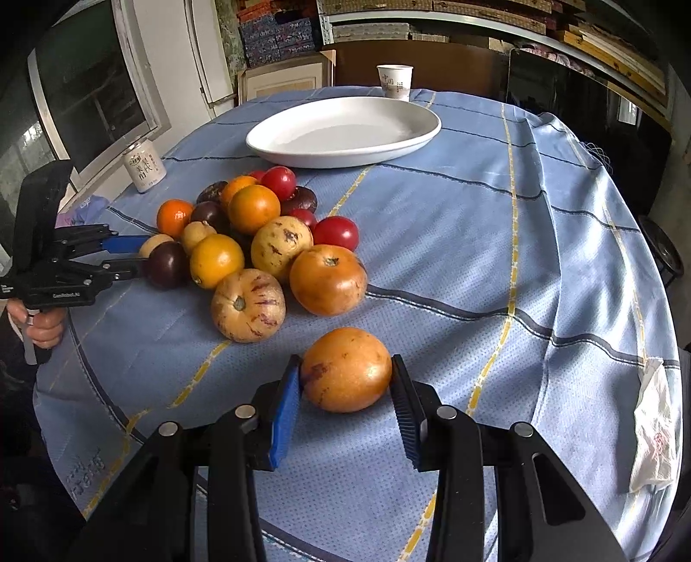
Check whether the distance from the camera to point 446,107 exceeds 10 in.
yes
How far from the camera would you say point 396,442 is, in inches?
Point 396,442 sits about 4.6 in away.
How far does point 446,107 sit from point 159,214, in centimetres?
They're about 53.2 cm apart.
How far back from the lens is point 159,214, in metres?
About 0.212 m.
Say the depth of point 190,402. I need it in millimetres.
Its depth is about 130 mm.
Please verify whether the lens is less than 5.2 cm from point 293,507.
no
